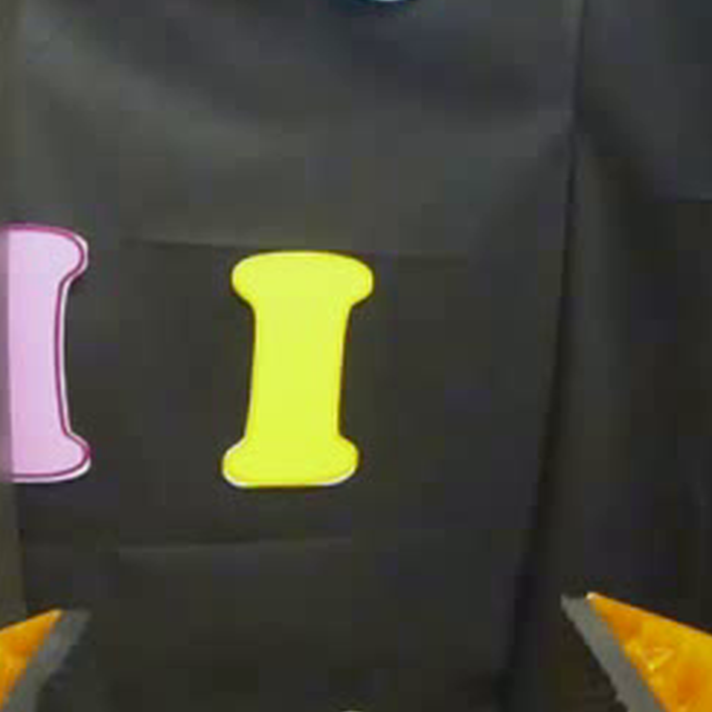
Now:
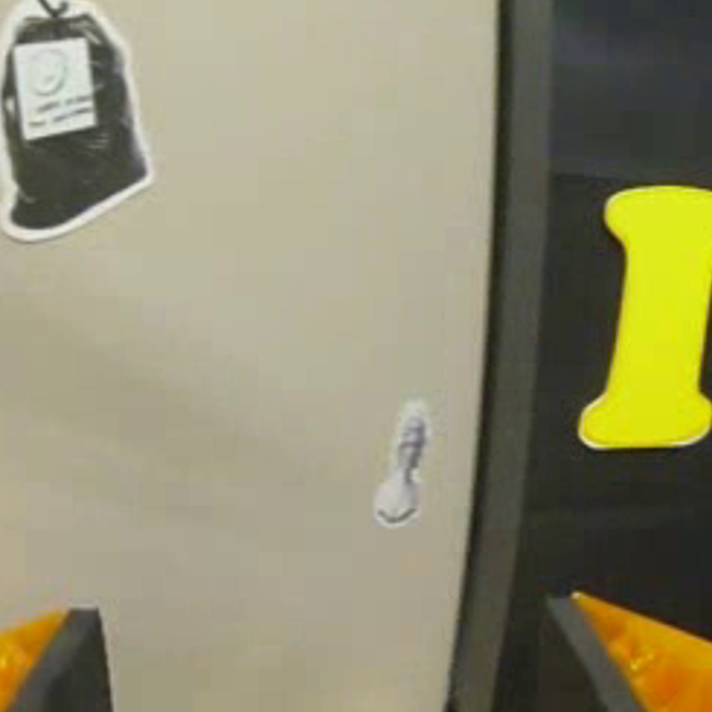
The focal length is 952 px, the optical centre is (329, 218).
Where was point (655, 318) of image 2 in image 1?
[289, 370]
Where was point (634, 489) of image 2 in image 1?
[286, 526]
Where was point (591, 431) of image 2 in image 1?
[235, 471]
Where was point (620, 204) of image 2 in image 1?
[246, 270]
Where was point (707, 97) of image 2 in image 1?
[336, 167]
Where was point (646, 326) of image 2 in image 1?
[281, 378]
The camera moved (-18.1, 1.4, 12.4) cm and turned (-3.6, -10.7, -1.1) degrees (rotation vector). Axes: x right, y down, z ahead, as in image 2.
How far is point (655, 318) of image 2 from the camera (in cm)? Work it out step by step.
Same point in image 1: (289, 370)
Lens distortion: too large to triangulate
Estimated depth ≈ 91.5 cm
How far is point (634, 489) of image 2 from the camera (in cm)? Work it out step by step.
Same point in image 1: (286, 526)
Lens distortion: too large to triangulate
Estimated depth ≈ 92.6 cm
